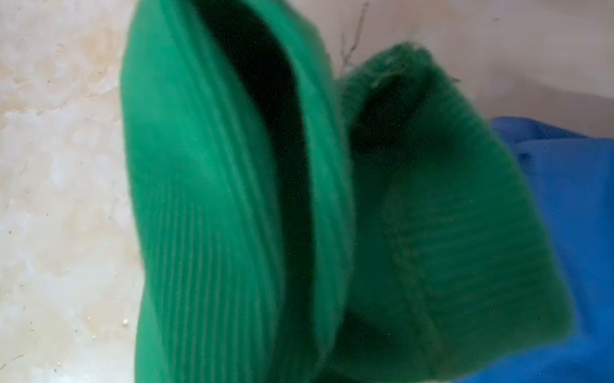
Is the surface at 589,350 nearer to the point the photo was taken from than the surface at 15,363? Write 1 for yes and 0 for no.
1

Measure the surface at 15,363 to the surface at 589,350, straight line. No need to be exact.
36 cm

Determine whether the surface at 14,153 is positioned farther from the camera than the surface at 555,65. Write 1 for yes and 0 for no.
1

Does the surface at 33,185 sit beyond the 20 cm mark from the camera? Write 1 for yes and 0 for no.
1

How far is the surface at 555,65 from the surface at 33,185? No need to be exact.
36 cm

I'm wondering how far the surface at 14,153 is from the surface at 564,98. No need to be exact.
38 cm

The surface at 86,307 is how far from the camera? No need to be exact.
30 cm

